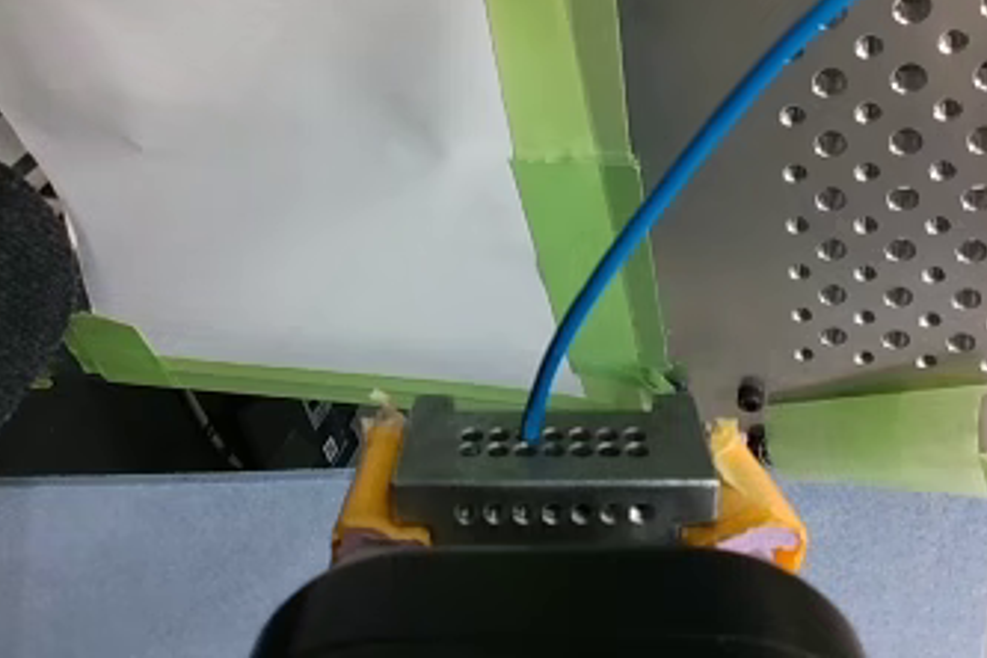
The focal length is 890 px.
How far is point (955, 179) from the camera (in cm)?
25.5
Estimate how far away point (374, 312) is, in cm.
38.7
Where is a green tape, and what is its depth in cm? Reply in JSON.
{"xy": [884, 440], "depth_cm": 32.5}
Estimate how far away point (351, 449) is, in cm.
100.5
